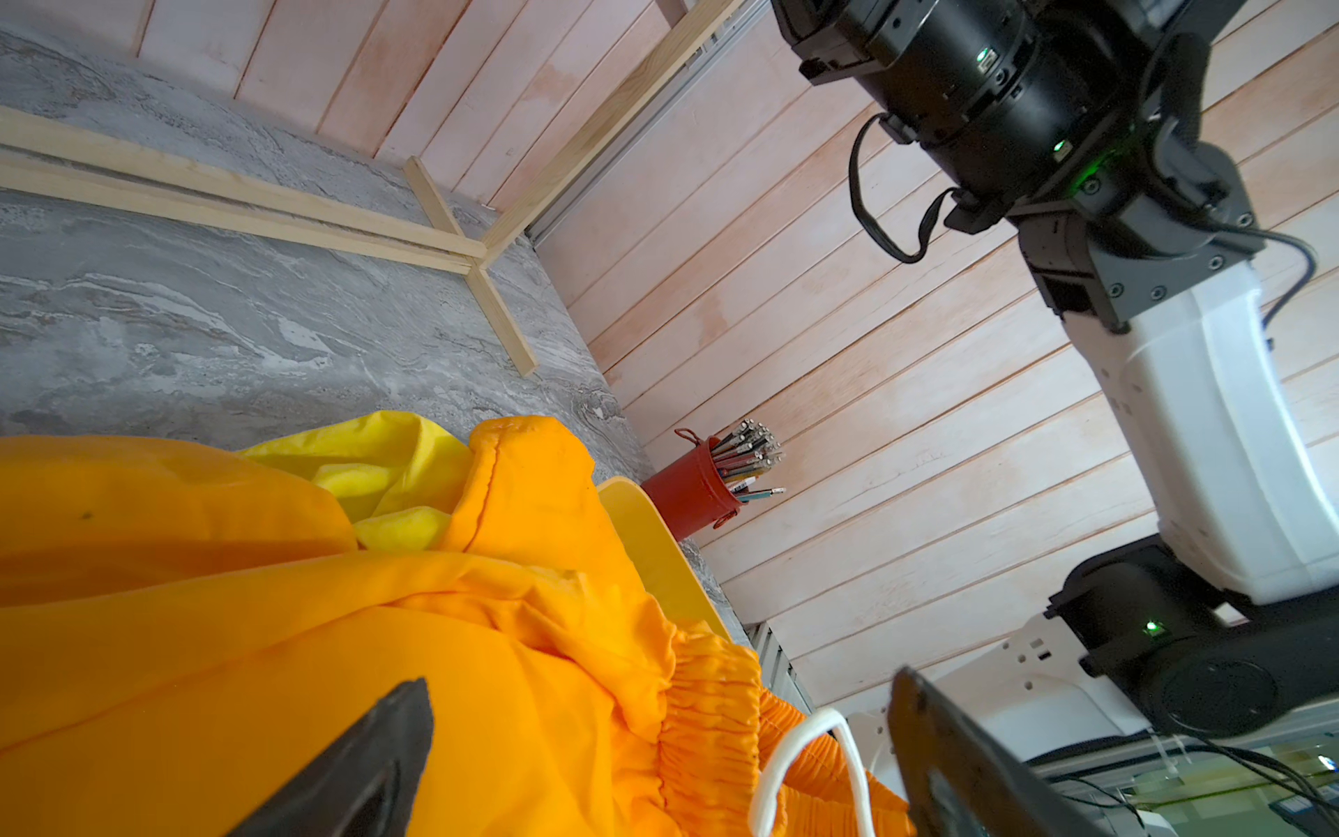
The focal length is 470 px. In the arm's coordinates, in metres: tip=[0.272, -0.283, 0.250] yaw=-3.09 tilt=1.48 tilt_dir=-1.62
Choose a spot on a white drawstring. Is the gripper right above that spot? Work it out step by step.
White drawstring: pixel (825, 719)
Where the gripper would land: (463, 788)
Error right in the image: about 0.126 m
Error up in the image: about 0.046 m
Image right, in the arm's axes = (cos(yaw), sin(yaw)) = (cos(-3.09), sin(-3.09)) = (-0.999, -0.052)
Image up, in the arm's axes = (-sin(yaw), cos(yaw)) = (0.052, -0.999)
Move = error right * image right + error up * image up = 0.126 * (-0.999, -0.052) + 0.046 * (0.052, -0.999) = (-0.123, -0.053) m
New position = tip + move = (0.272, -0.283) + (-0.123, -0.053) = (0.149, -0.336) m
Length of the move = sqrt((-0.123)^2 + (-0.053)^2) = 0.134 m
Lined up (within 0.02 m)? 0.134 >= 0.02, so no
